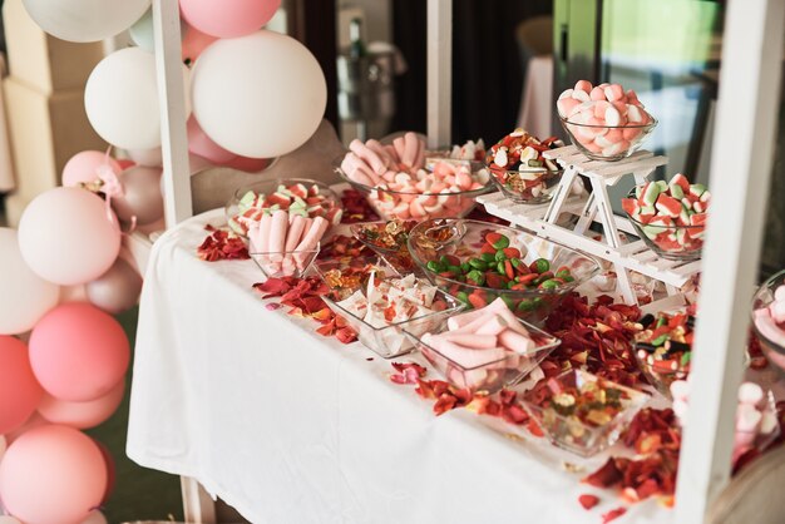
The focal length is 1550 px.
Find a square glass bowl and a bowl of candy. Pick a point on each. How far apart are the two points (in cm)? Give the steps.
Square glass bowl: at (493, 367), depth ≈ 220.3 cm
Bowl of candy: at (498, 266), depth ≈ 244.3 cm
Offset across the image ≈ 14.6 cm
Depth offset = 244.3 - 220.3 = 24.0 cm
Distance = √(offset across the image² + depth offset²) = √(14.6² + 24.0²) = 28.1 cm
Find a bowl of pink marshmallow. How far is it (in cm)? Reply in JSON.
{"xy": [605, 120], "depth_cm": 238.6}
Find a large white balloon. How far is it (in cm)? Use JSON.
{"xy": [258, 94], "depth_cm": 279.6}
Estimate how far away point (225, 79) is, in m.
2.788
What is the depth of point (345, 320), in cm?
243.6
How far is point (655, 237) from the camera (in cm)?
230.0
